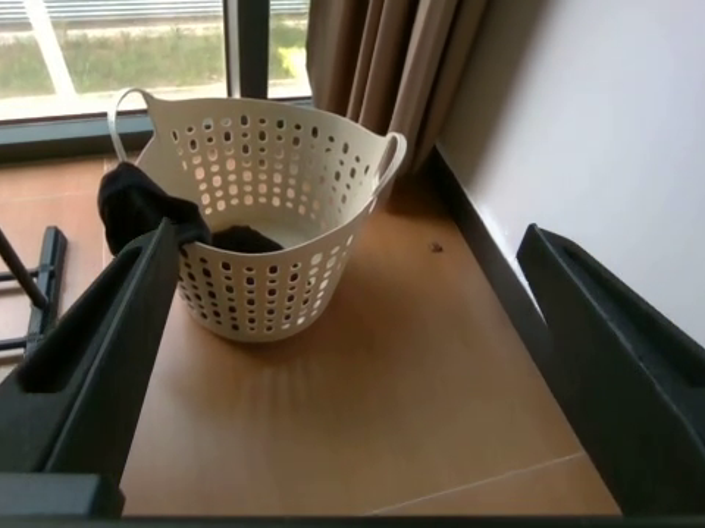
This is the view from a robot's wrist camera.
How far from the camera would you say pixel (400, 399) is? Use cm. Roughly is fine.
86 cm

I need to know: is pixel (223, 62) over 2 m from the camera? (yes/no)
No

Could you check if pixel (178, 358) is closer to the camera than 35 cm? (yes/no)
No

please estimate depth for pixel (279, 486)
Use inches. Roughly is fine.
29 in

